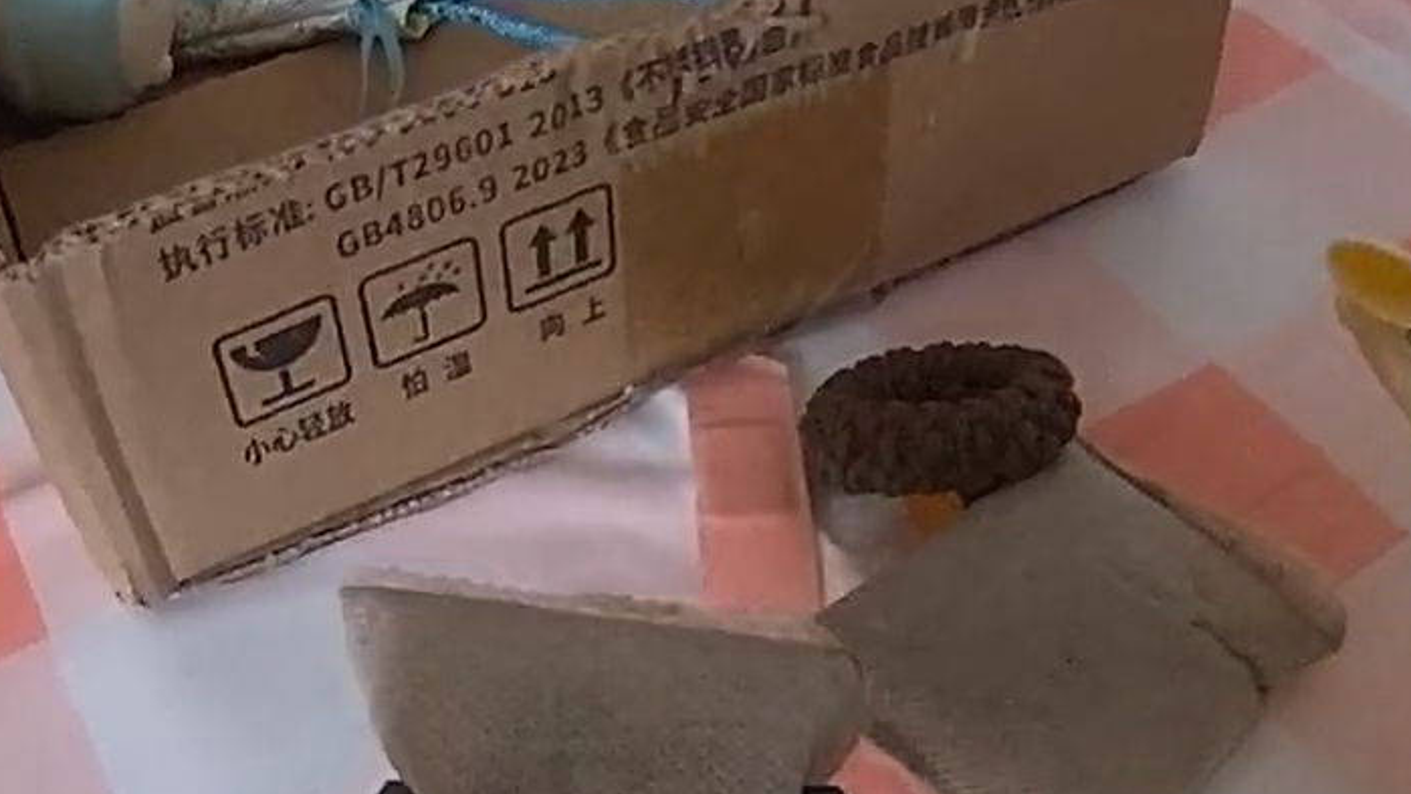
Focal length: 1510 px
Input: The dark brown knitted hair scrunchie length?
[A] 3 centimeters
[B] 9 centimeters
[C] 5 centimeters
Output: C
